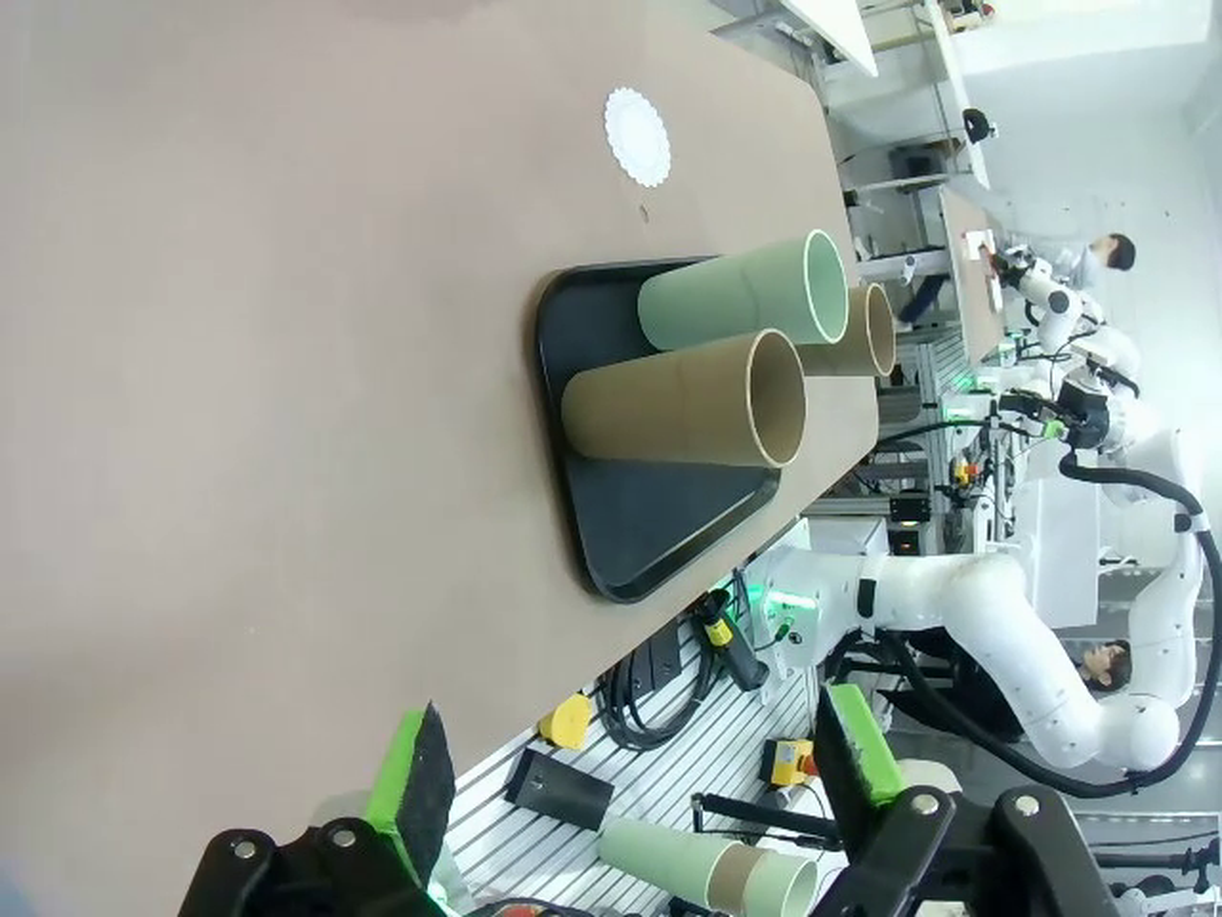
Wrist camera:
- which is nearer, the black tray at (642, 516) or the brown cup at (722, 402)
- The brown cup.
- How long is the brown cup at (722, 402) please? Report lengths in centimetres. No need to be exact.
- 17 centimetres.
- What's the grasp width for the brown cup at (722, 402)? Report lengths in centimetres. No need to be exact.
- 7 centimetres.
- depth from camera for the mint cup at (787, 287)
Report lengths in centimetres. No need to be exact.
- 47 centimetres.
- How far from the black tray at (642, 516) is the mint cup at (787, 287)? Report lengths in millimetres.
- 220 millimetres.
